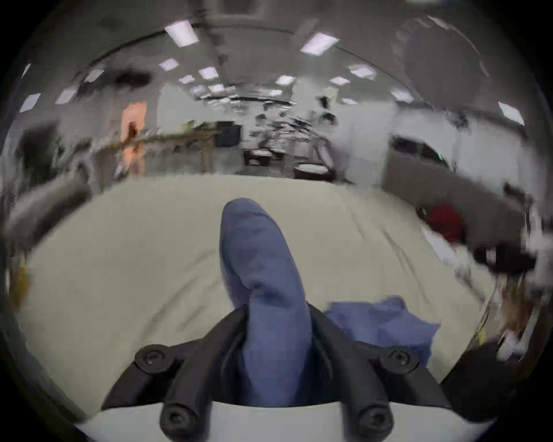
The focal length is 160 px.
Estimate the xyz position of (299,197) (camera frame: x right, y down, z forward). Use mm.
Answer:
(107, -116, 769)

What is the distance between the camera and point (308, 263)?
0.36 metres

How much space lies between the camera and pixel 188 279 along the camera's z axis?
281 millimetres

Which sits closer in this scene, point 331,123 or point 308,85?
point 331,123

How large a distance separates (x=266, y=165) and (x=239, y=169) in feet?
2.33

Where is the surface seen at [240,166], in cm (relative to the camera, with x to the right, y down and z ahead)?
(-87.8, -133.1, 372.4)

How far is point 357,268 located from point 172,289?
0.40 metres

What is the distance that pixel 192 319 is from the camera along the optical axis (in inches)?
8.28

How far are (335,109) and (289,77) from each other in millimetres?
3569

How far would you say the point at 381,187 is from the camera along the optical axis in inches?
45.70

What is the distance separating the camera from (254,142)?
3538 millimetres

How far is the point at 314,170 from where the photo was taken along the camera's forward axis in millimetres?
2453

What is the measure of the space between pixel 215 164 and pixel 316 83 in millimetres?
4574

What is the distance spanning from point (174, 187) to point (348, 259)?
864mm

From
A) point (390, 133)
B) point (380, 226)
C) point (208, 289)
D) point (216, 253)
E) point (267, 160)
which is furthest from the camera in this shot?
point (267, 160)

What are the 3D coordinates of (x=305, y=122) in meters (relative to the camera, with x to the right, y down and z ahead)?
(0.411, -1.434, 2.067)

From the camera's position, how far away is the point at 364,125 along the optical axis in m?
2.54

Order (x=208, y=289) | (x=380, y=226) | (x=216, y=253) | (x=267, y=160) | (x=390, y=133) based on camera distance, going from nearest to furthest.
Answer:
(x=208, y=289)
(x=216, y=253)
(x=380, y=226)
(x=390, y=133)
(x=267, y=160)

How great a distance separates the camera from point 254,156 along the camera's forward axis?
354.3 centimetres

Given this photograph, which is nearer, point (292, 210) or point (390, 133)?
point (292, 210)

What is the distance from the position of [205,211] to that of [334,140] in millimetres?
4021

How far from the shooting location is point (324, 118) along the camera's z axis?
206.7cm

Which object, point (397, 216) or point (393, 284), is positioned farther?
point (397, 216)
